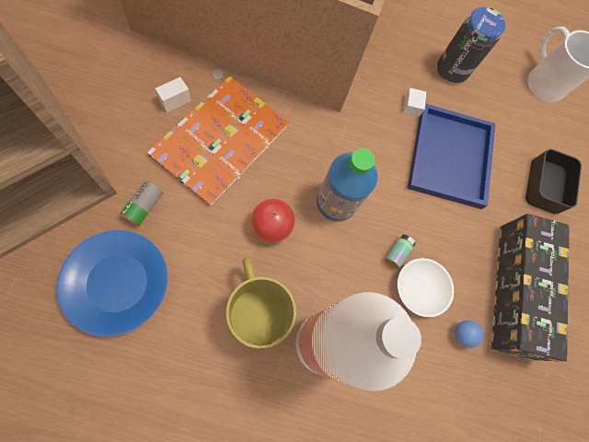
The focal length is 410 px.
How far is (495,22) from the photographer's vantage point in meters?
0.656

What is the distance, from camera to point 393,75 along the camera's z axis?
0.756 m

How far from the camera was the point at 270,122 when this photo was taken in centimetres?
68.1

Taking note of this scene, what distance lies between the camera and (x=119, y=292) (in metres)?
0.583

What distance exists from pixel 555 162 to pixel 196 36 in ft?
2.176

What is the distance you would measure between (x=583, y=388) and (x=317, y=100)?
62.0cm

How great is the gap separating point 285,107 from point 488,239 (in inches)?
16.14

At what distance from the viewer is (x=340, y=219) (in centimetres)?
64.7

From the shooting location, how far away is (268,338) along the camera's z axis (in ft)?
1.927

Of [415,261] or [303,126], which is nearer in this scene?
[415,261]

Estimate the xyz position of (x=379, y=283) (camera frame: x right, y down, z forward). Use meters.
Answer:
(0.133, 0.097, 0.635)

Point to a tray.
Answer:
(554, 181)

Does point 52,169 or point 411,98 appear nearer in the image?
point 52,169

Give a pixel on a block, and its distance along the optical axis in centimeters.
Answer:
(173,94), 65.5 centimeters

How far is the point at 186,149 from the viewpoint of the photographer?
0.649m

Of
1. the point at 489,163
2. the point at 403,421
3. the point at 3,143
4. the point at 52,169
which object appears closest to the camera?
the point at 3,143

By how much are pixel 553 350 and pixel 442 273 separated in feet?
0.574

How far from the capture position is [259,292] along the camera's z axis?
23.85 inches

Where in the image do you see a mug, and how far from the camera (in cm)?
[560,65], 70.9 cm

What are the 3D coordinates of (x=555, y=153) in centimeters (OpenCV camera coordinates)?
(45.4, -11.8, 70.7)
